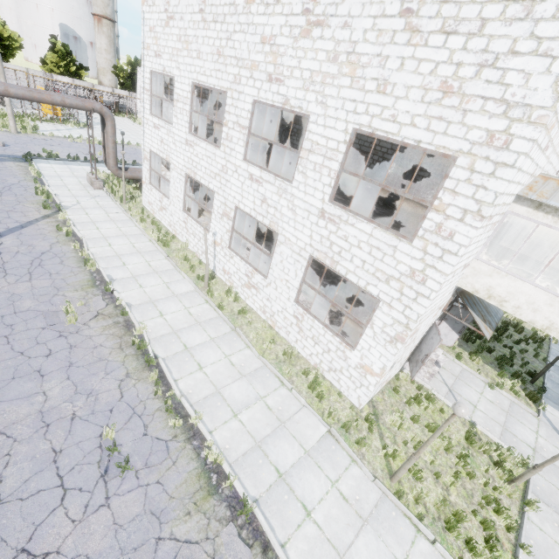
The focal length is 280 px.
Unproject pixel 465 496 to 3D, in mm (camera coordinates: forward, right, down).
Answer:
(7922, 5261, 6152)

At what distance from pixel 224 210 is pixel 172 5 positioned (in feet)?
30.3

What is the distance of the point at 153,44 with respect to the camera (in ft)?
46.5

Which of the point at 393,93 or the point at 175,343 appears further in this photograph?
the point at 175,343

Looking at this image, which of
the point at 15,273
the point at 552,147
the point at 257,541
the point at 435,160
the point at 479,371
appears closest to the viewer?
the point at 257,541

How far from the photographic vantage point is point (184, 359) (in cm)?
949

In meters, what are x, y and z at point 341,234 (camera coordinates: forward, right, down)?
(8.65, 1.91, -1.39)

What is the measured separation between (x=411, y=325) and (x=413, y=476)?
442cm

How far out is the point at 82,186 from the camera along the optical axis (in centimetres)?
1948

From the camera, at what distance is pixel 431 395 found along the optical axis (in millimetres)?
10453

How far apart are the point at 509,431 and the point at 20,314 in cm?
1781

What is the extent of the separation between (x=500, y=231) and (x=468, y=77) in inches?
276

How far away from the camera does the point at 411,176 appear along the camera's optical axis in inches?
592

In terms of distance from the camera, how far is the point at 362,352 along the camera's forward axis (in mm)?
8969

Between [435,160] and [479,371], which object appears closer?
[479,371]

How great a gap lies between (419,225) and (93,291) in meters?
11.8

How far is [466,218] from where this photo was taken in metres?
6.26

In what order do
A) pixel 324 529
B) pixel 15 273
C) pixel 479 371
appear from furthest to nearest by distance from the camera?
pixel 479 371
pixel 15 273
pixel 324 529

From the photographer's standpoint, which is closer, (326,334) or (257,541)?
(257,541)

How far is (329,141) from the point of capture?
326 inches

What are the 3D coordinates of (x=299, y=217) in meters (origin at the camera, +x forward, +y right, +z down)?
(9.71, 0.68, -2.14)

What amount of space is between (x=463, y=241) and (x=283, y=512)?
24.8ft

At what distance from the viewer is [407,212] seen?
16.0 meters
